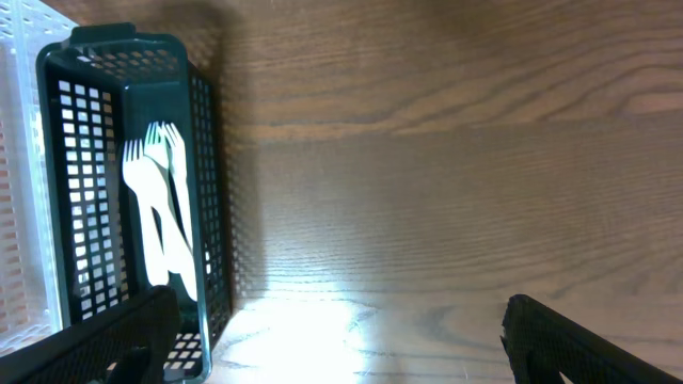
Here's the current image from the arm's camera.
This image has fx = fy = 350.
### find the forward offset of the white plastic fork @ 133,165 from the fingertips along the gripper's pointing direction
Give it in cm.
25.6 cm in the pointing direction.

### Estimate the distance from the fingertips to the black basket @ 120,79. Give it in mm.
The fingertips are 361 mm from the black basket @ 120,79.

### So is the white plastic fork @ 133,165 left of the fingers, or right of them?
Left.

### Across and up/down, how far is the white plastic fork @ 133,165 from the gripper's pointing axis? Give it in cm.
To center the white plastic fork @ 133,165 on the tool axis, the gripper moves 21.0 cm to the left and 5.2 cm down.

